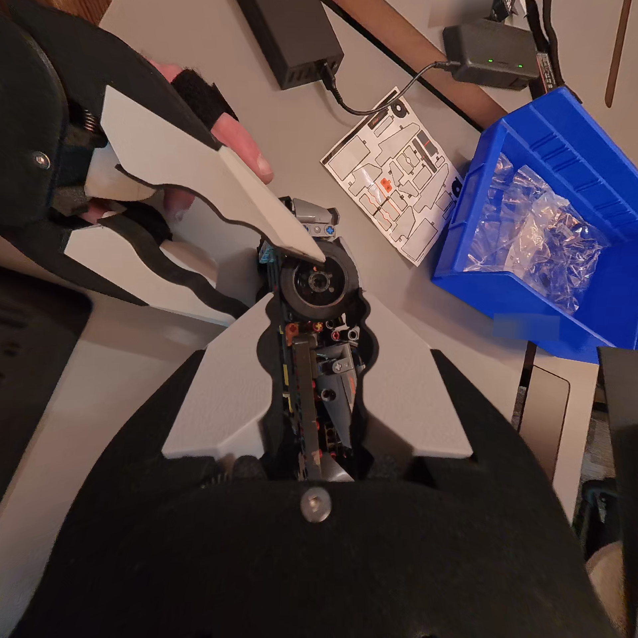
> From this vantage point, how far off is the surface at column 47, row 229?
117 mm
> Work out how far the surface at column 516, row 529 is from the camera's viewpoint.
50 mm
> So how far away from us is the surface at column 101, row 596 in this picture?
39 mm
> Say how much deeper the surface at column 334, row 106 sits than the surface at column 329, row 574.
252 mm
> If I'm looking through this camera, how far away is the surface at column 614, row 273?
390 mm
> distance camera the surface at column 370, row 372
84 mm
> Measure the straight-line distance from the surface at column 329, row 574 to the surface at column 614, row 273.
562 mm
> How far is it from the surface at column 516, row 529 over to the surface at column 370, row 372?
46 mm
